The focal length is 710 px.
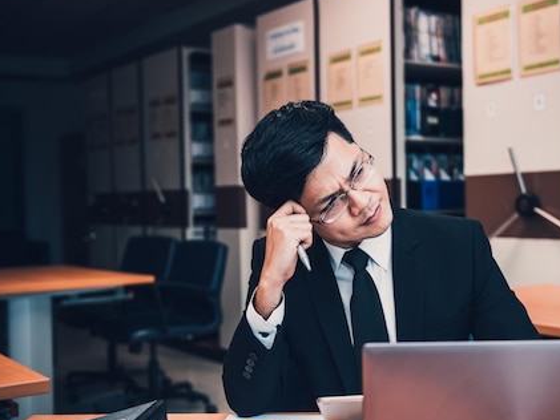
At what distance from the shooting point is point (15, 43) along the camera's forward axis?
8.88 meters

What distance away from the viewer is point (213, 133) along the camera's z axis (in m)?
6.00

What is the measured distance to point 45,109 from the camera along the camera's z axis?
1002 centimetres

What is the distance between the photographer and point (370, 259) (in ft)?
5.25

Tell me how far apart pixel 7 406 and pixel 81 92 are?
28.3 ft

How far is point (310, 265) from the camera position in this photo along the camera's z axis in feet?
5.38

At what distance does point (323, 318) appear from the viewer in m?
1.56

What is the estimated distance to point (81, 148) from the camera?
9.54m

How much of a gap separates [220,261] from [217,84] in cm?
188

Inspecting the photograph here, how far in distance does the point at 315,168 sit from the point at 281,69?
3418mm

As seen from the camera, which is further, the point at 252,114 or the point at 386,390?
the point at 252,114

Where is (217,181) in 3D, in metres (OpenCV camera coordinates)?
(-0.48, -0.22, 5.52)

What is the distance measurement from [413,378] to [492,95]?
2841mm

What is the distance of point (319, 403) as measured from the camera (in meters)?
1.16

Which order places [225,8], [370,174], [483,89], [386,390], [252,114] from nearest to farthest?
[386,390] < [370,174] < [483,89] < [252,114] < [225,8]

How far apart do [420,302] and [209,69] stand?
4.83 m

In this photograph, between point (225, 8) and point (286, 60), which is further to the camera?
point (225, 8)

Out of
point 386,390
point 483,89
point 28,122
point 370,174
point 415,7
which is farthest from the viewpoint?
point 28,122

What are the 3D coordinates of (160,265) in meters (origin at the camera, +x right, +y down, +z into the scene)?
(-0.76, 0.35, 4.61)

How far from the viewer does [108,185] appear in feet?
23.9

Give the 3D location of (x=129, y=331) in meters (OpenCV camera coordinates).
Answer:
(-0.81, 0.66, 3.91)

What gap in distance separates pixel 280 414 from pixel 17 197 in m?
9.24
